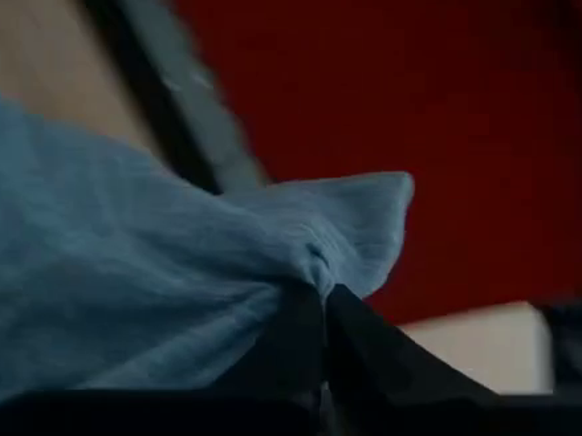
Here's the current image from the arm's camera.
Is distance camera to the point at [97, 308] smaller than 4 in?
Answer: No.
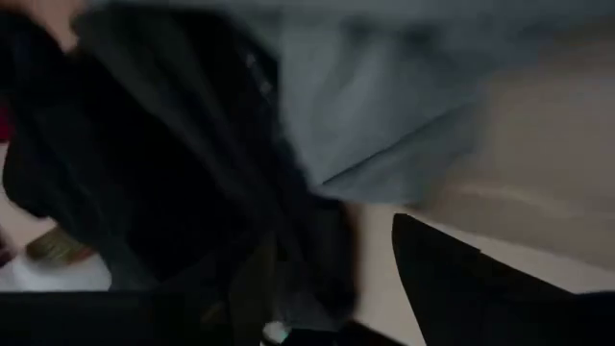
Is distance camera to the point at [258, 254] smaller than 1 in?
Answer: No.
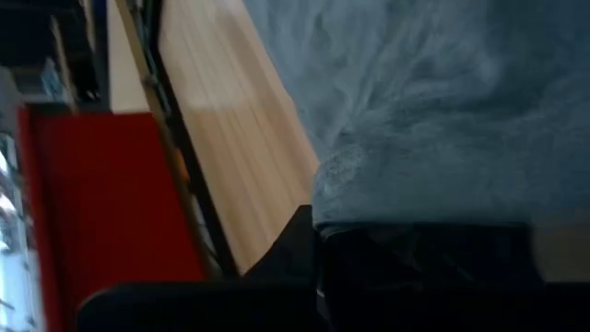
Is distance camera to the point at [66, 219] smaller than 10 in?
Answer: No.
